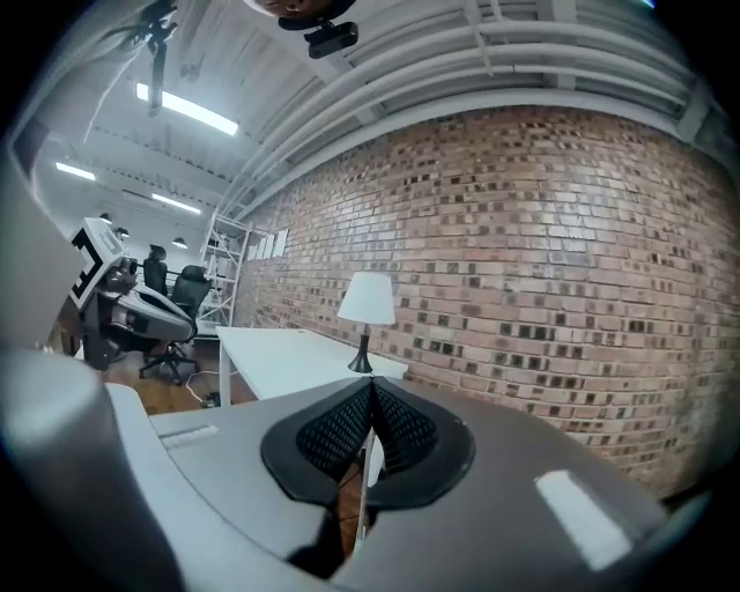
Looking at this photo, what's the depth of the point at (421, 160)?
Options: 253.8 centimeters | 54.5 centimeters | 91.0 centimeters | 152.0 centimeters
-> 91.0 centimeters
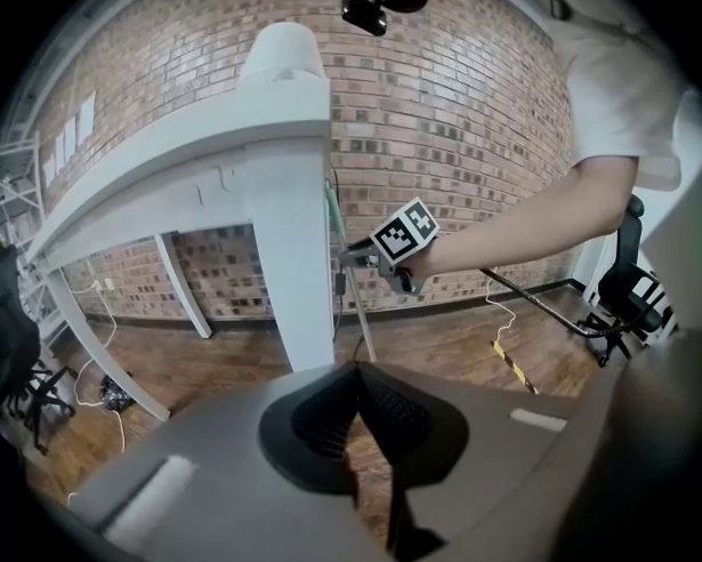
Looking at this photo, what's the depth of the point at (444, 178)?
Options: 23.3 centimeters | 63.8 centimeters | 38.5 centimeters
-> 63.8 centimeters
